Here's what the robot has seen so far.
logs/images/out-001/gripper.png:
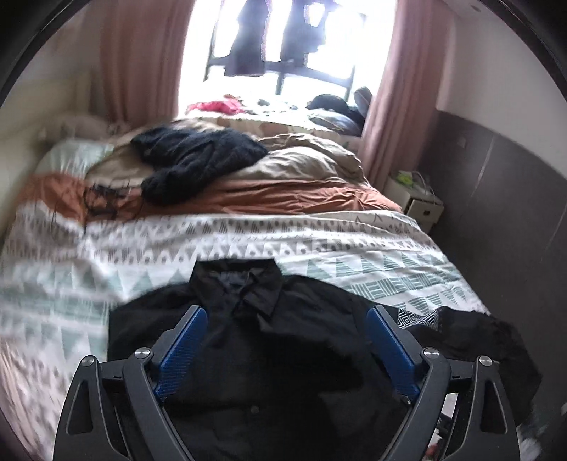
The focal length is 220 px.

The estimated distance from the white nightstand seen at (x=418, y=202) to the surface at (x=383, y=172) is 13.4 in.
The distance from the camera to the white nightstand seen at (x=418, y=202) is 49.3 in.
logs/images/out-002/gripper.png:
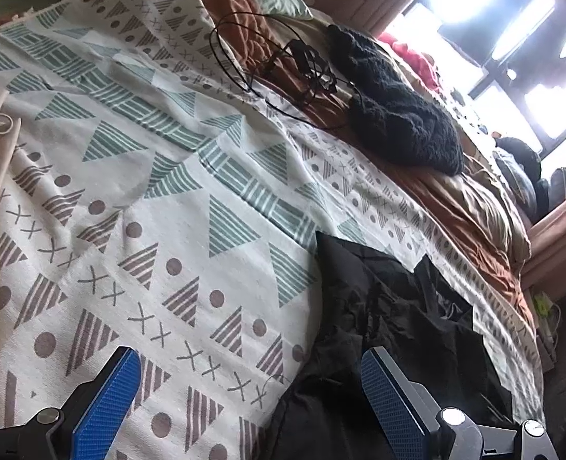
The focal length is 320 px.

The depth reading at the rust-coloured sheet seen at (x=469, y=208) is 32.6 in.
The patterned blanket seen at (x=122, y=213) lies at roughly 9.4 in from the camera.
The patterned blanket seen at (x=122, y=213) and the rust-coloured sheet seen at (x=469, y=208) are 35.7 in apart.
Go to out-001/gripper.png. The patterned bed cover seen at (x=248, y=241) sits 22.2 in from the camera.
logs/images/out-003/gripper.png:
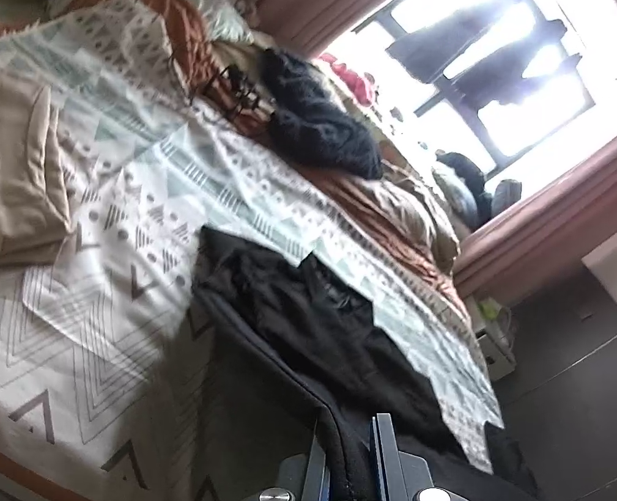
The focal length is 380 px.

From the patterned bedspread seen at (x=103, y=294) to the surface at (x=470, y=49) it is 91.5 in.
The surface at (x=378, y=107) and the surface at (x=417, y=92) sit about 26.6 in from each other.
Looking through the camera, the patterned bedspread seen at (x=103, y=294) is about 13.1 in away.
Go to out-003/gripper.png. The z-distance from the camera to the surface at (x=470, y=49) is 74.6 in.
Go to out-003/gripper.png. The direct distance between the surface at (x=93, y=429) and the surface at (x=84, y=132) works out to 17.1 in.
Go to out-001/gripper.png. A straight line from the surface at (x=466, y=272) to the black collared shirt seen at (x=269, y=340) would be 63.2 in long.
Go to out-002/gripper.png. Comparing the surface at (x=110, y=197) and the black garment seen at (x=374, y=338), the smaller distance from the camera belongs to the surface at (x=110, y=197).
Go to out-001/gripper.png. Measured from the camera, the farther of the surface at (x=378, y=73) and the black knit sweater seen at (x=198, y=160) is the surface at (x=378, y=73).
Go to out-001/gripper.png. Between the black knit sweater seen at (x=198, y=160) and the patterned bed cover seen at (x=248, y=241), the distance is 13.8 in.
